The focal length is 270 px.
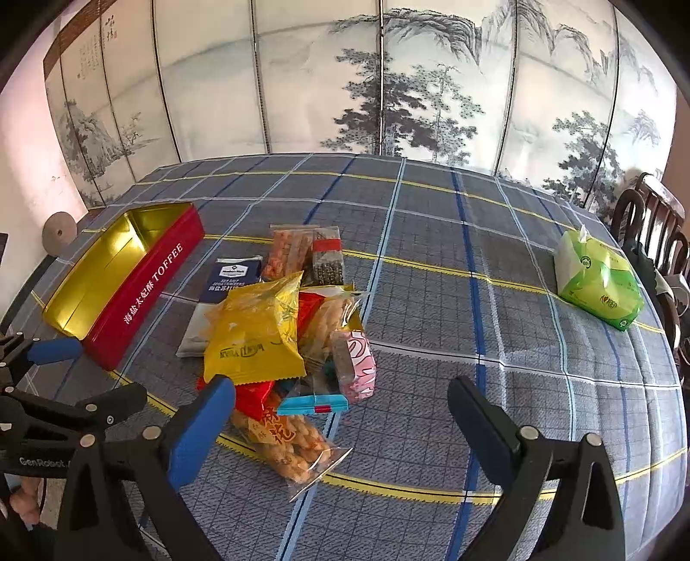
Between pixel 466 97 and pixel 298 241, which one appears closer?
pixel 298 241

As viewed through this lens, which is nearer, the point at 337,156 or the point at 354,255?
the point at 354,255

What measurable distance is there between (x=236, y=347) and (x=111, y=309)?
0.157 meters

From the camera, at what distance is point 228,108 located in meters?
0.854

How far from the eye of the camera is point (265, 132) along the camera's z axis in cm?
94.7

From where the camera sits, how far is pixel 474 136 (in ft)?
2.561

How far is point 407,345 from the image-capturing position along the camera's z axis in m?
0.211

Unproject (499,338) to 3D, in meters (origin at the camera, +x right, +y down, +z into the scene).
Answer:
(0.145, 0.036, 0.208)

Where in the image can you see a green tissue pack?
[600, 281]

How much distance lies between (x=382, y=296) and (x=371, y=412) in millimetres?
112

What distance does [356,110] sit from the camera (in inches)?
31.32

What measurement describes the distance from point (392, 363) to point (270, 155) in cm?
56.7

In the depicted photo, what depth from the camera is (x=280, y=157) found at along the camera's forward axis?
1.754 ft

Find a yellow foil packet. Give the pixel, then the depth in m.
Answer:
(255, 341), 0.162 m

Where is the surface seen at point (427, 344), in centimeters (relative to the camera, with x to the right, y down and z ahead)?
(7.3, 3.8, 21.0)

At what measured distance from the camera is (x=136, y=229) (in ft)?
1.146

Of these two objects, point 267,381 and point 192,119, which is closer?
point 267,381

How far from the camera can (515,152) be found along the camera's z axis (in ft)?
2.537

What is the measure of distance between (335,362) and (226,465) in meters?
0.111
